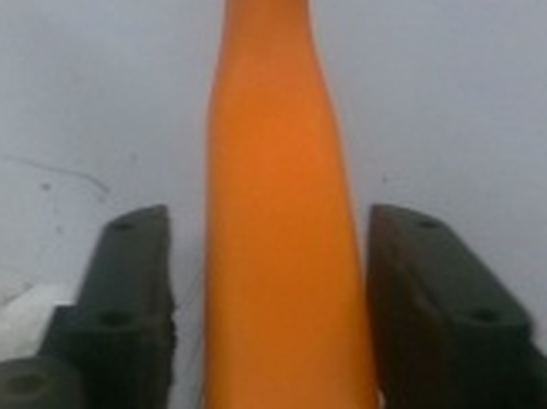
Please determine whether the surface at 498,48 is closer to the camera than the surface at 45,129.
no
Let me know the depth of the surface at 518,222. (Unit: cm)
20
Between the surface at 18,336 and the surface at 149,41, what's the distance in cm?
10
